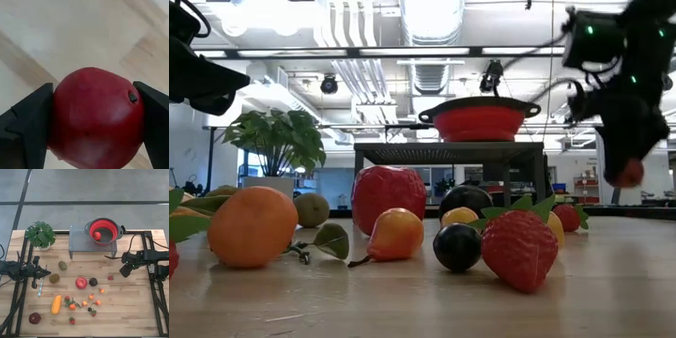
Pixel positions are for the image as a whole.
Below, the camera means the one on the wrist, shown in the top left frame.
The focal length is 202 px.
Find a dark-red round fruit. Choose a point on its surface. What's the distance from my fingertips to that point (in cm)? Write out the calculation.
Where the fingertips would meet: at (97, 93), depth ≈ 10.9 cm
Dark-red round fruit: at (94, 111), depth ≈ 7.8 cm
Forward = object depth − fingertip depth = 7.8 − 10.9 = -3.1 cm
Right of the fingertips ≈ -0.4 cm
Down from the fingertips ≈ 0.2 cm
Total distance = √(forward² + right² + down²) = √((-3.1)² + (-0.4)² + 0.2²) = 3.1 cm
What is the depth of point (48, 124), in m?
0.089
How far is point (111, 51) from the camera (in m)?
0.166
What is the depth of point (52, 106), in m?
0.088
